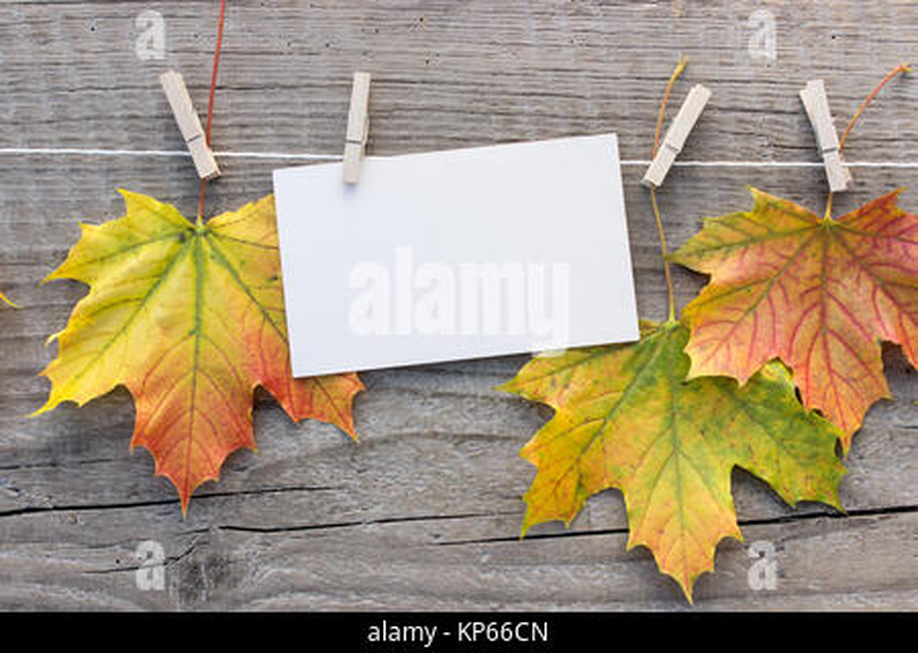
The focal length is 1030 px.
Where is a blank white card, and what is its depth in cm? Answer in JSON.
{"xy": [457, 254], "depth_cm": 31.9}
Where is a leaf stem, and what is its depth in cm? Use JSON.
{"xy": [653, 190], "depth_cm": 32.5}
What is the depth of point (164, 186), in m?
0.33
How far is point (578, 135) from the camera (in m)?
0.33
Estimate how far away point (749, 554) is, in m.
0.33
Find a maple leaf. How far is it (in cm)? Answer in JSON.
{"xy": [670, 443], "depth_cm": 31.8}
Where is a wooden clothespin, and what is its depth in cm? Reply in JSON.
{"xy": [825, 133], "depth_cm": 32.1}
